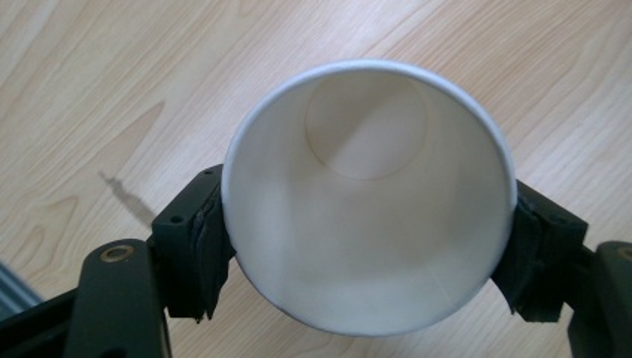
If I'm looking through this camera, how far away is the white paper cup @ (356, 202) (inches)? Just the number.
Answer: 5.4
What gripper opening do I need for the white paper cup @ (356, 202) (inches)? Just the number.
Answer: 2.8
